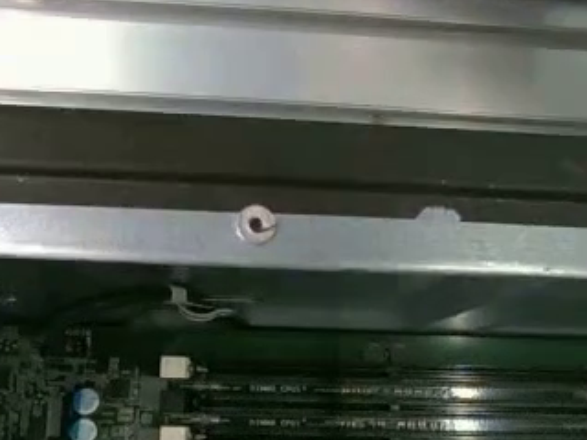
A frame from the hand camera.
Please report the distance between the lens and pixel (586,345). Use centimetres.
It's roughly 25.1cm from the lens.

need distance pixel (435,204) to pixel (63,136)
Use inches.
Around 1.8in, point to point.

